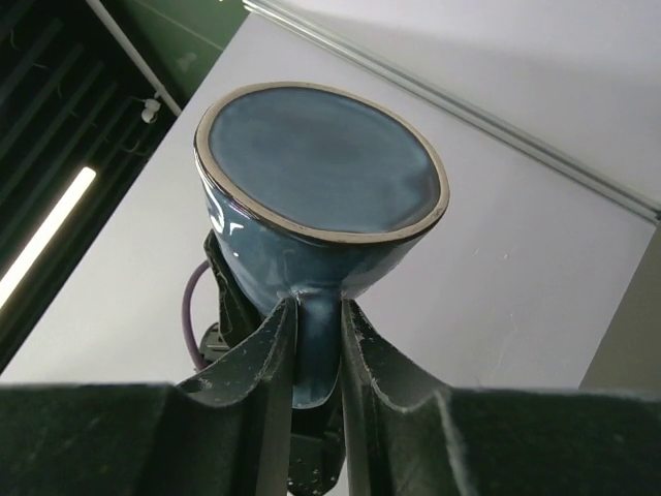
**Distance of the spot at <418, 269> from camera < 56 cm? Return a boolean.**
false

**Distance of the spot at <172, 271> from camera < 100 cm? Return a boolean.**
true

**Distance of the spot at <262, 335> from camera < 20 cm? Return a boolean.**
true

